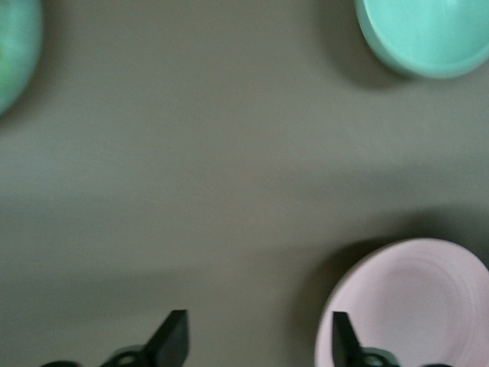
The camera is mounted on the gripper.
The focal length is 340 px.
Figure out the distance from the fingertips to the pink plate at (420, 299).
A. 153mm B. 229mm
B
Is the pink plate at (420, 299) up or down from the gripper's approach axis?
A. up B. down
B
